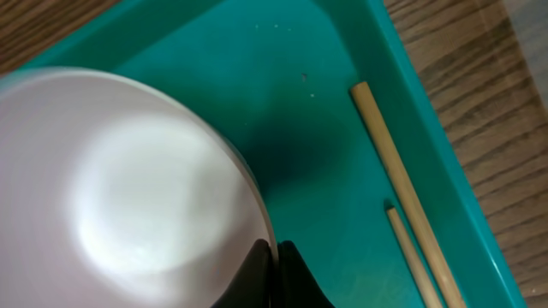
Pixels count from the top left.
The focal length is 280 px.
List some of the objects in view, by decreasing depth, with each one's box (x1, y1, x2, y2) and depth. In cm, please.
- wooden stick: [387, 208, 443, 308]; 12.5 cm
- teal plastic tray: [24, 0, 525, 308]; 12.2 cm
- wooden stick: [351, 82, 466, 308]; 11.4 cm

